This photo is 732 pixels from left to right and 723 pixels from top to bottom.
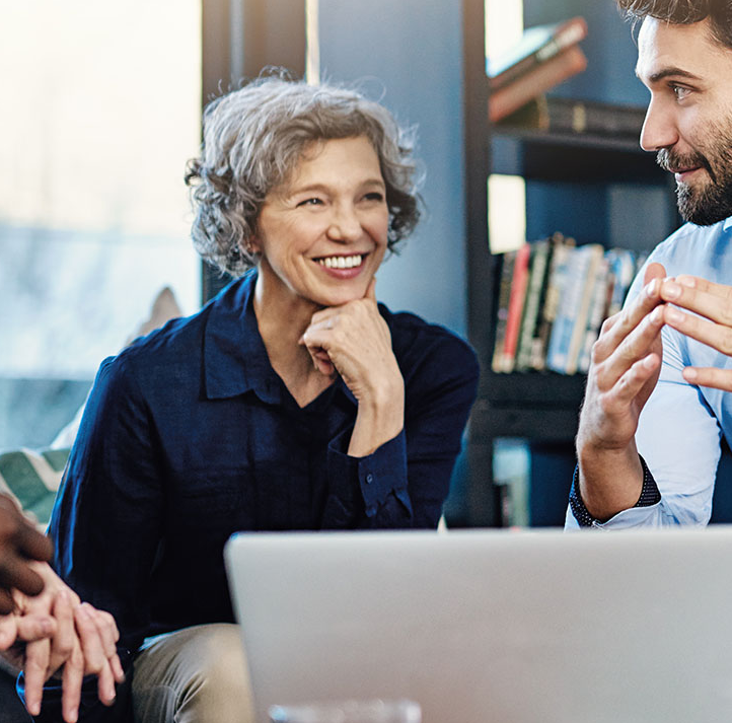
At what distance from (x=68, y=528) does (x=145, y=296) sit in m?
1.04

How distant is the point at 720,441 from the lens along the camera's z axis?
1.95 m

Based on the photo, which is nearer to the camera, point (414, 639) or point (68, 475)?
point (414, 639)

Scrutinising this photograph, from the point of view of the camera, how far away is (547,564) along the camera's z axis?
0.91 meters

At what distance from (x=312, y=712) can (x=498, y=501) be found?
6.92 ft

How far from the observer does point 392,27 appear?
2927mm

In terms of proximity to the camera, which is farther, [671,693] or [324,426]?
[324,426]

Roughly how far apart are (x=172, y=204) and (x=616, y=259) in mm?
901

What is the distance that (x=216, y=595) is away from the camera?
6.63 feet

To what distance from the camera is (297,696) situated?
949mm

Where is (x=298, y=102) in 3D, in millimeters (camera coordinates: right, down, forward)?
(-100, -382, 2208)

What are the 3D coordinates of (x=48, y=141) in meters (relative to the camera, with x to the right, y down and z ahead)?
(-0.61, -0.42, 2.87)

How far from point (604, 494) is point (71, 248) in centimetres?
147

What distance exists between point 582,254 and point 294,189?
96cm

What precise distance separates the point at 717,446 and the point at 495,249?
4.18 ft

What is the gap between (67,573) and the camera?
1.99 meters

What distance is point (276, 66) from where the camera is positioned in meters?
2.97

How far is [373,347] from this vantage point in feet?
6.71

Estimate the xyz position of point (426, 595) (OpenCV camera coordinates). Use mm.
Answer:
(37, 142, 922)

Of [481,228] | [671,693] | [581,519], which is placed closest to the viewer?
[671,693]

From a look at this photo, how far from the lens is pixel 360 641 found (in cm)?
93

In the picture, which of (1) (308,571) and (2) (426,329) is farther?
(2) (426,329)

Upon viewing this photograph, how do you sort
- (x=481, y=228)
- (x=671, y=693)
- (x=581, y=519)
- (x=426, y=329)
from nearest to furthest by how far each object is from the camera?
1. (x=671, y=693)
2. (x=581, y=519)
3. (x=426, y=329)
4. (x=481, y=228)
